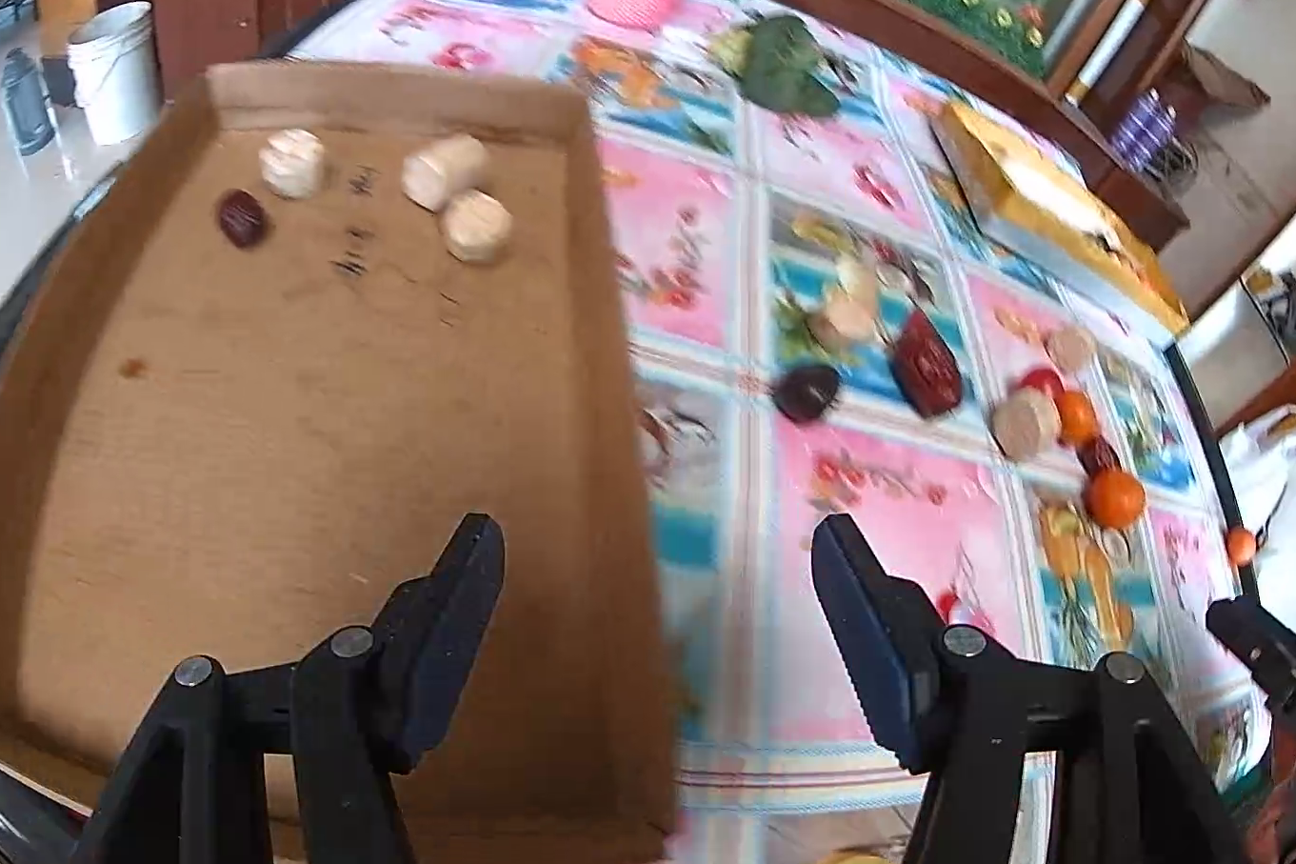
How far from the shallow brown cardboard tray located at (x=299, y=451) is the dark round fruit located at (x=806, y=392)? Use cm.
=> About 18.0 centimetres apart.
Of the shallow brown cardboard tray and the dark round fruit, which is a longer way from the camera?
=> The dark round fruit is further away.
dist the larger red date located at (x=927, y=364) to the flower-patterned pink tablecloth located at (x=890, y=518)? Use cm.
=> Looks like 7.6 centimetres.
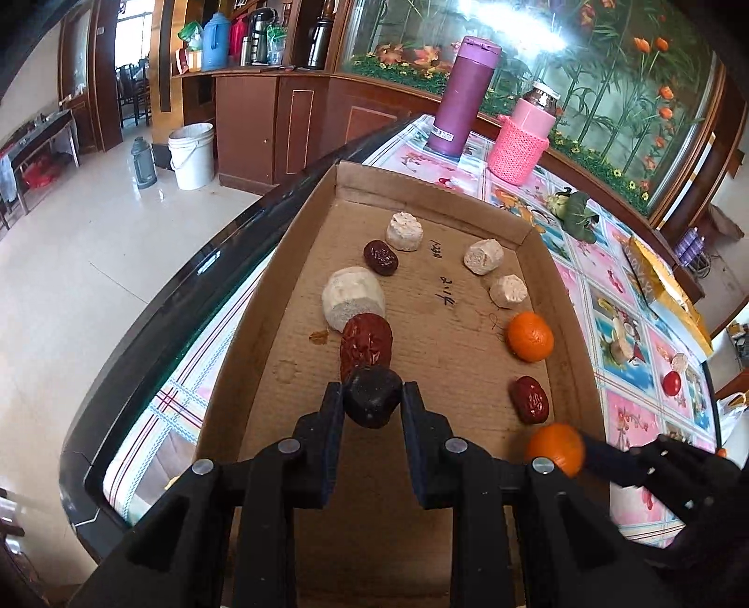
How far from the cardboard tray located at (x=290, y=262) is the dark date located at (x=373, y=397)? Use cm.
=> About 10.4 centimetres apart.
Of the purple flask and the held orange, which is a longer way from the camera?
=> The purple flask is further away.
dist the held orange located at (x=556, y=448) to the purple flask located at (x=461, y=117)? Use cm.
=> Looks like 45.5 centimetres.
